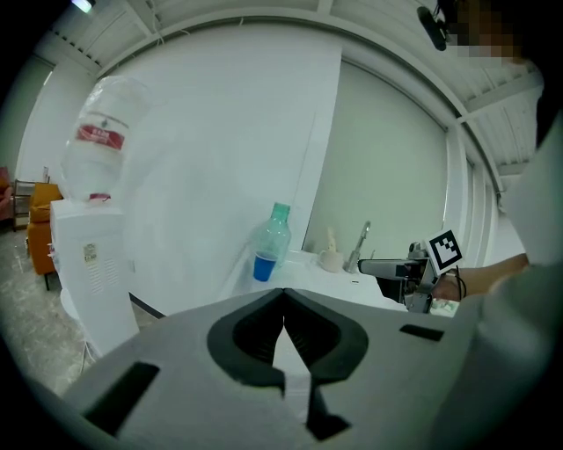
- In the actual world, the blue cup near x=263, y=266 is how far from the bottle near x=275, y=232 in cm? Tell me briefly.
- Straight line: 14.1 centimeters.
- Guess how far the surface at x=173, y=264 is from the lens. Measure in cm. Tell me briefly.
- I'd say 61.9 centimeters.
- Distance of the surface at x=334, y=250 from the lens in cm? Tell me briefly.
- Roughly 57.2 centimeters.
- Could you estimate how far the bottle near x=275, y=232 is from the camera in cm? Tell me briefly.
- Roughly 47.5 centimeters.
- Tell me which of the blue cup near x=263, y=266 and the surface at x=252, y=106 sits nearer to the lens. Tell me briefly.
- That would be the blue cup near x=263, y=266.
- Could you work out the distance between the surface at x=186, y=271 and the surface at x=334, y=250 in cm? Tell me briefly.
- Estimated: 78.2 centimeters.
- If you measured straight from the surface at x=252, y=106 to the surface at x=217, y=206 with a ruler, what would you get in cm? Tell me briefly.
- Approximately 56.5 centimeters.
